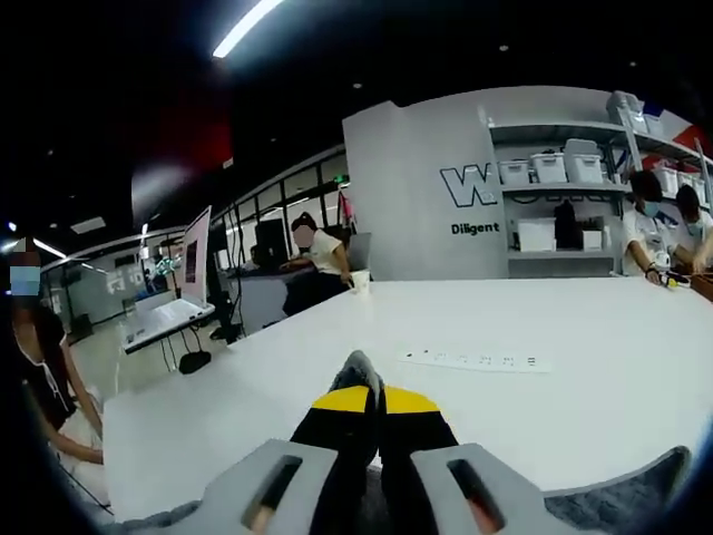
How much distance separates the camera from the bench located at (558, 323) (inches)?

15.6 inches.

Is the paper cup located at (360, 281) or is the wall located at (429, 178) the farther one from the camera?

The wall.

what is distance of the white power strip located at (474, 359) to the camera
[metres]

0.367 metres.

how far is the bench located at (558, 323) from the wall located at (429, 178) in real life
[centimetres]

238.9 centimetres.

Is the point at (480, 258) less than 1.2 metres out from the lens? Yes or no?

No.

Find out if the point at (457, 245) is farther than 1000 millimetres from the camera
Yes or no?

Yes.

